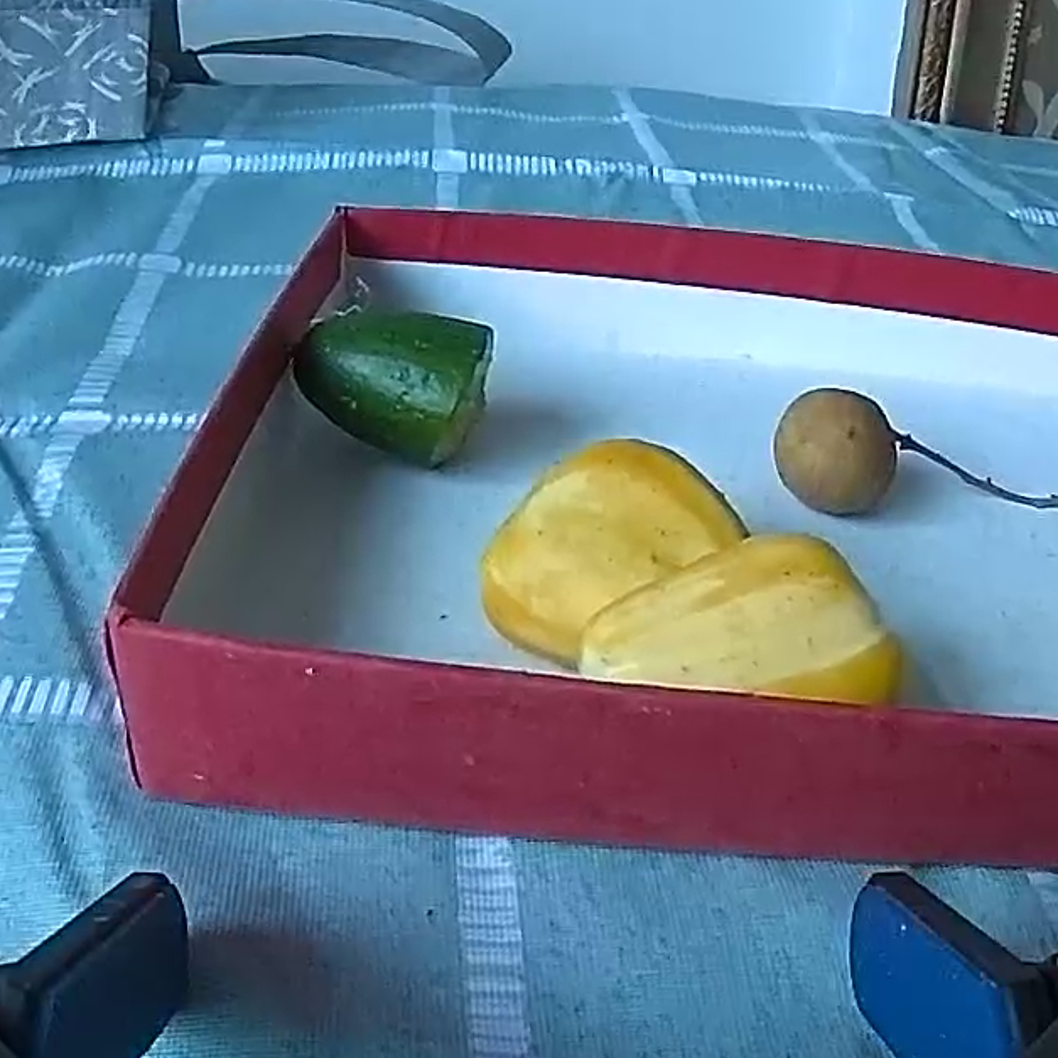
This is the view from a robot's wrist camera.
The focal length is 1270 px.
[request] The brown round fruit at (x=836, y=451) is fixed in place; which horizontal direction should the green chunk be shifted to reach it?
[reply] right
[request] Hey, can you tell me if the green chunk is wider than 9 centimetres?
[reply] no
